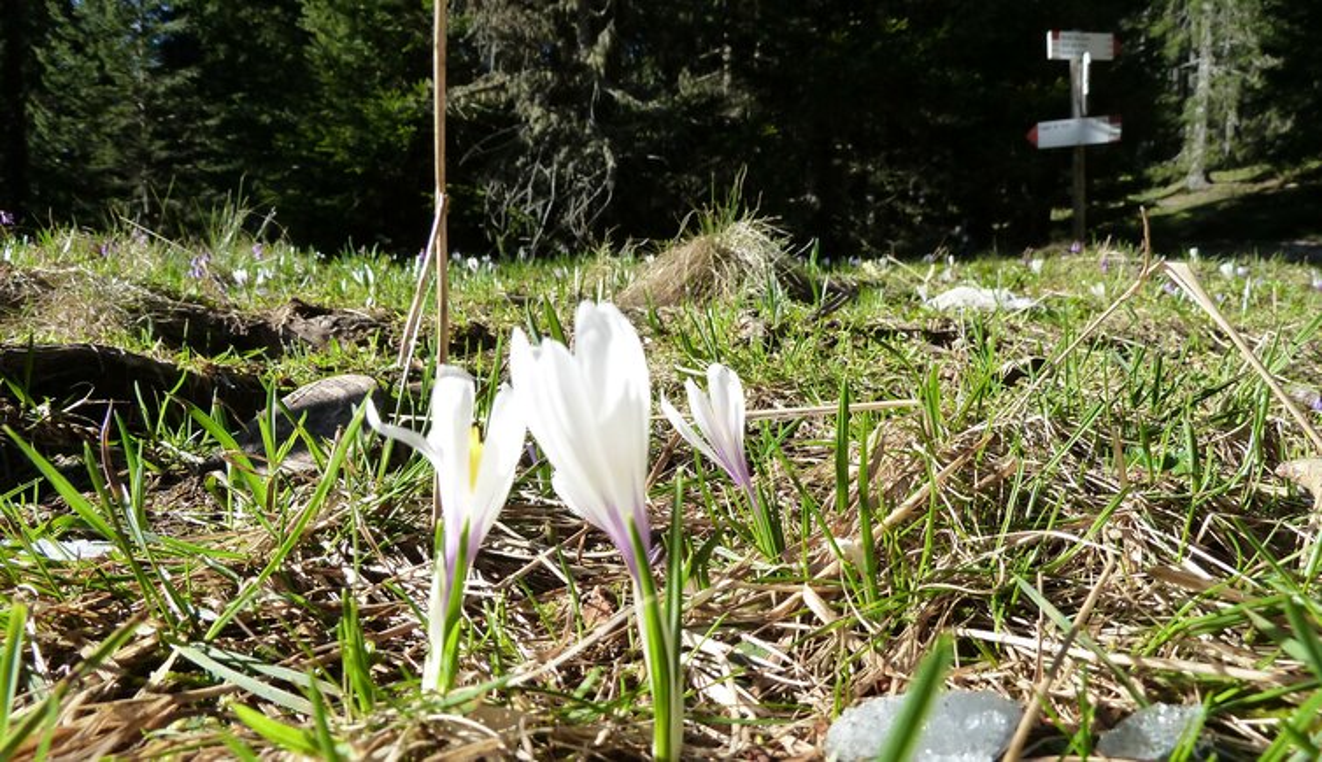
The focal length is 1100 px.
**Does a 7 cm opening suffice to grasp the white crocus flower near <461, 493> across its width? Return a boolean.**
true

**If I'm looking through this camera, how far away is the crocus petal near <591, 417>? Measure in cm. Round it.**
about 23 cm

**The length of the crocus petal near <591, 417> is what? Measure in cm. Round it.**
about 5 cm

